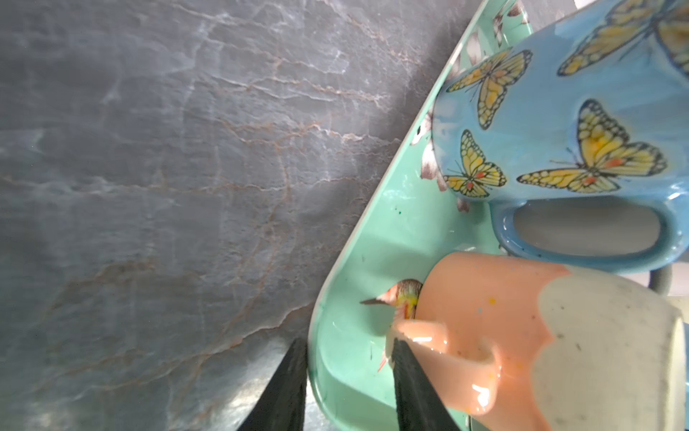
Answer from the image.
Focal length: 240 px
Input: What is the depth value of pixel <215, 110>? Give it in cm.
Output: 9.0
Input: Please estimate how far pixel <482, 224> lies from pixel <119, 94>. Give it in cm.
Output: 20.3
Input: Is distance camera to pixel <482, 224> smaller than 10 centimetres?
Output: Nope
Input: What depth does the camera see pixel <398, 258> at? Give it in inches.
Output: 5.4
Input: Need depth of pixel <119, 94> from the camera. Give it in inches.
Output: 3.0
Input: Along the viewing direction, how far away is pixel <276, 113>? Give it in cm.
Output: 10.3
